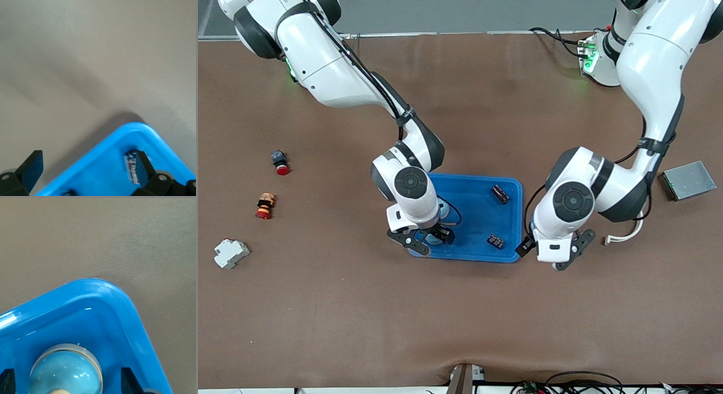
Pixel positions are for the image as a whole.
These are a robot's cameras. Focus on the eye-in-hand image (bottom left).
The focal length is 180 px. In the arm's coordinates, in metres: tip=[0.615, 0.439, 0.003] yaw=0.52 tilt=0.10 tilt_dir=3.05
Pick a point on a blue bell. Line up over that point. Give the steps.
Blue bell: pixel (65, 379)
Where the gripper would land: (68, 371)
Gap right in the image ≈ 0.004 m
Gap up in the image ≈ 0.011 m, ignoring height (the point only appears below the landing spot because of the viewpoint)
Image right, in the arm's axes = (cos(yaw), sin(yaw)) = (cos(0.52), sin(0.52)) = (0.868, 0.497)
Image up, in the arm's axes = (-sin(yaw), cos(yaw)) = (-0.497, 0.868)
Move = gap right × image right + gap up × image up = 0.004 × (0.868, 0.497) + 0.011 × (-0.497, 0.868) = (-0.002, 0.012) m
Target = tip + move = (0.615, 0.439) + (-0.002, 0.012) = (0.613, 0.451) m
Distance to move = √((-0.002)² + 0.012²) = 0.012 m
Already lined up (within 0.02 m)? 0.012 < 0.02, so yes
